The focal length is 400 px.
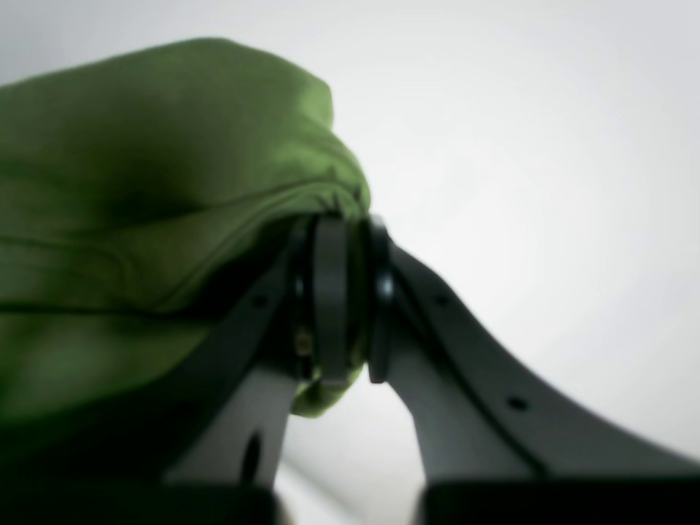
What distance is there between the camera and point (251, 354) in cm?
6.9

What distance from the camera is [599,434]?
0.053m

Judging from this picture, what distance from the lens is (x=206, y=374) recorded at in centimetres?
6.5

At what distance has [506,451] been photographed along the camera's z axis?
0.053 meters

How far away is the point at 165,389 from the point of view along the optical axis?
62 millimetres

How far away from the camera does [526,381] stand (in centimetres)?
6.3
